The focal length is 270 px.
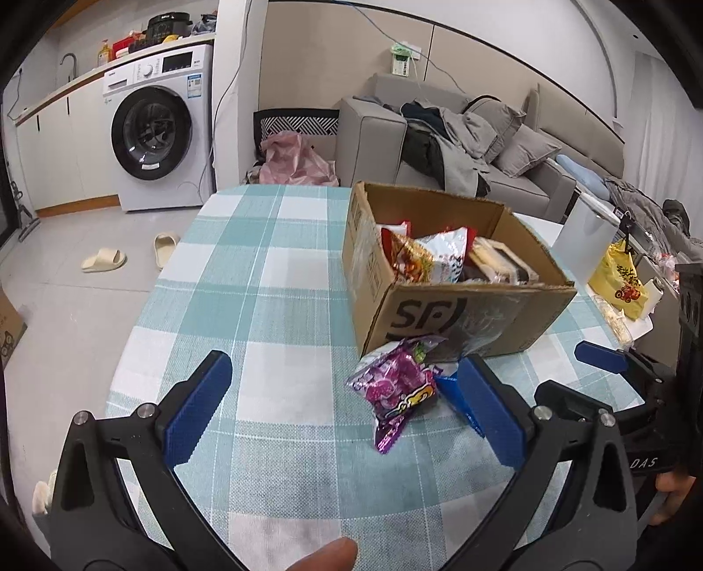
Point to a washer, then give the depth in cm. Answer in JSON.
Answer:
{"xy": [154, 131], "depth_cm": 115.0}

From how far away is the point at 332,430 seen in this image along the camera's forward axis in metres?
0.221

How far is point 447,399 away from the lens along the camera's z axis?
230 millimetres

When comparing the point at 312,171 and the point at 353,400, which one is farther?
the point at 312,171

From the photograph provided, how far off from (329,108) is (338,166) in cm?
53.1

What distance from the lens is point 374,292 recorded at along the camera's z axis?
23.2cm

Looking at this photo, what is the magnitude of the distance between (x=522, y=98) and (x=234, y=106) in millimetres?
2360

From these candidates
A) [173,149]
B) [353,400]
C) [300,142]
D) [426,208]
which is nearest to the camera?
[353,400]

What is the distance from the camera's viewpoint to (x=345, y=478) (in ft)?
0.612

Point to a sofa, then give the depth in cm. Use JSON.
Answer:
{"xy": [512, 189], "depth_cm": 136.4}

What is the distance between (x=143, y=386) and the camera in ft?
0.691

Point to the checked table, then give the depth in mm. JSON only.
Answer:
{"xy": [263, 281], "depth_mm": 355}

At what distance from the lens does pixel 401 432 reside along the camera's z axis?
0.224 meters

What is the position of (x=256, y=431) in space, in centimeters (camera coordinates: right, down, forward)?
(-8.1, 14.3, 20.9)

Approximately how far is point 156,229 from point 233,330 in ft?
4.863

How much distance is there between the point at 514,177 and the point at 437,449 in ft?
6.229

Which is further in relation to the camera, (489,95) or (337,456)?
(489,95)

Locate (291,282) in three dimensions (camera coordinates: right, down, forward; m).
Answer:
(-0.072, 0.009, 0.362)

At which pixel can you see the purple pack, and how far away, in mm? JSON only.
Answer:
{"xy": [395, 387], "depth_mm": 206}

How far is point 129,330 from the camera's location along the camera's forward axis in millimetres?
827

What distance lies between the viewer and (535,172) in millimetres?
1541
